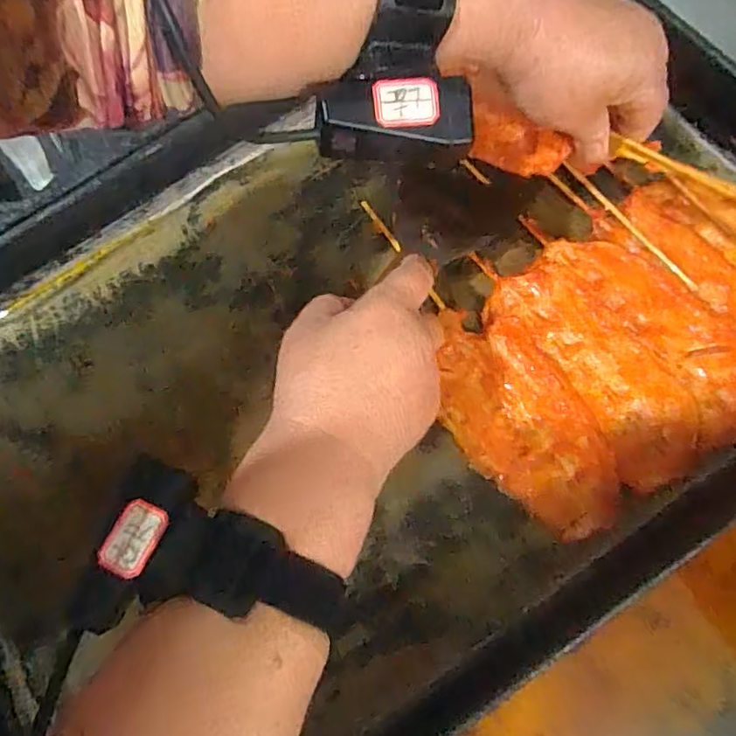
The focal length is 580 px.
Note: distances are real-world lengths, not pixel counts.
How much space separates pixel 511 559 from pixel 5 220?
0.396 m

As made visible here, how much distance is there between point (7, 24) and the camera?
195mm

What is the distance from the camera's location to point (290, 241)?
0.425 meters

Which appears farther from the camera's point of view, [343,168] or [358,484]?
[343,168]

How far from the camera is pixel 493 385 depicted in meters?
0.369

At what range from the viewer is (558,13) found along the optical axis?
271 mm

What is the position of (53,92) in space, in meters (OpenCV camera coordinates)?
(-0.122, -0.107, 0.225)

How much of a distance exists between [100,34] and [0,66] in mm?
37

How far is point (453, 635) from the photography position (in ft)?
1.091

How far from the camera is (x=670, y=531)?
1.093 ft

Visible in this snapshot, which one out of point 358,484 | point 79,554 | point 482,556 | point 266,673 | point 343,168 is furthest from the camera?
point 343,168

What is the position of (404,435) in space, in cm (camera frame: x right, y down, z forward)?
(1.8, 3.3, 28.3)

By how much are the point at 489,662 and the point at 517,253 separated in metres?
0.259

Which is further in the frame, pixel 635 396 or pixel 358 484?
pixel 635 396

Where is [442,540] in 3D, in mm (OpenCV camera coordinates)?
(45, 104, 347)

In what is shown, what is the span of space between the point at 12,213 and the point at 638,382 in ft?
1.398

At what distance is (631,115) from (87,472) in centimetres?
40.1

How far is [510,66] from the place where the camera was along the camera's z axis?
0.283m

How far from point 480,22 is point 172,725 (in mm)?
303

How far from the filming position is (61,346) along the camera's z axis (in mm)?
412

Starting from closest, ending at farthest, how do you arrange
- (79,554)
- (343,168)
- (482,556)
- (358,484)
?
1. (358,484)
2. (482,556)
3. (79,554)
4. (343,168)

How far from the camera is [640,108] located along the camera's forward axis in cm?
30.9

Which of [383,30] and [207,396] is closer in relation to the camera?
[383,30]
